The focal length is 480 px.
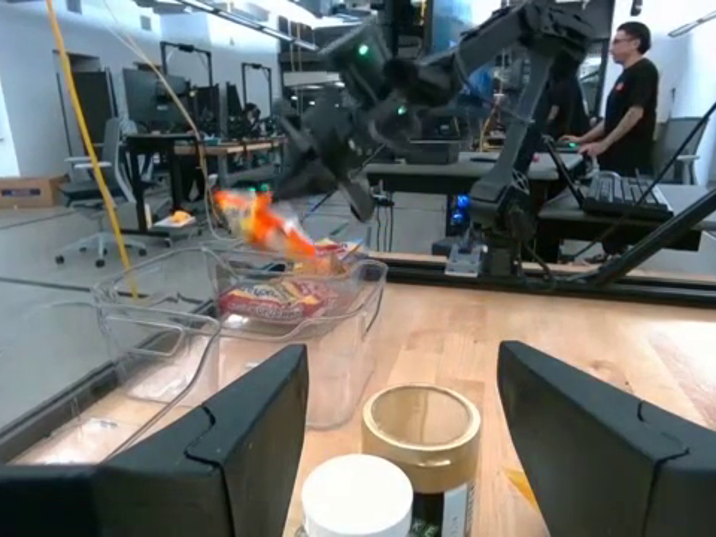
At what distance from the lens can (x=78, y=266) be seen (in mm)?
3690

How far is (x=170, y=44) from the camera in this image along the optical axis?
4717 millimetres

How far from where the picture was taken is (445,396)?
0.251m

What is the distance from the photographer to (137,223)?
4.091 m

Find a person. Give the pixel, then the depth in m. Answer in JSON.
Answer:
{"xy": [631, 90], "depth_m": 2.998}

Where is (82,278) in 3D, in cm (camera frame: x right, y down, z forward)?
(-196.9, 7.0, 342.2)

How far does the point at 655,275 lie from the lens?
0.752 meters

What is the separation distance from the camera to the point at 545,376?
0.085m

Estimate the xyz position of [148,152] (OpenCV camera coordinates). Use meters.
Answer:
(-1.643, -0.906, 3.770)

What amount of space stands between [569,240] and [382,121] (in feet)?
2.057

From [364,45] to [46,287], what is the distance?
3451mm

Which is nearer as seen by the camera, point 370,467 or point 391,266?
point 370,467

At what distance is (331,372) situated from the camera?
457 mm

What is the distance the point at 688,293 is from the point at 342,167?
0.525m

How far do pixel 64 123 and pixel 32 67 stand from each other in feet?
2.109

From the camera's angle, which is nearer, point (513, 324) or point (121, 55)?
point (513, 324)

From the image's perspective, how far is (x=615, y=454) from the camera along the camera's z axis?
0.065 m

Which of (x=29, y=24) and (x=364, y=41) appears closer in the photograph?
(x=364, y=41)
